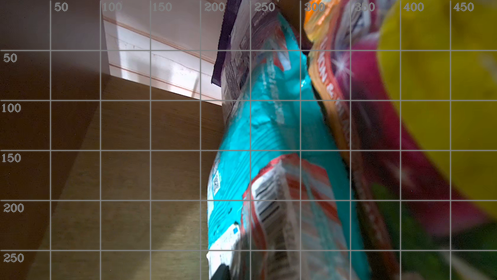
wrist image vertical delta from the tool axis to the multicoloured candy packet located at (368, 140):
up 6.9 centimetres
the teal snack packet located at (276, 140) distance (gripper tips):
6.1 centimetres
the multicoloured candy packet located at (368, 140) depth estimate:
5.2 centimetres
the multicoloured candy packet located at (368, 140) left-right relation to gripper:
right
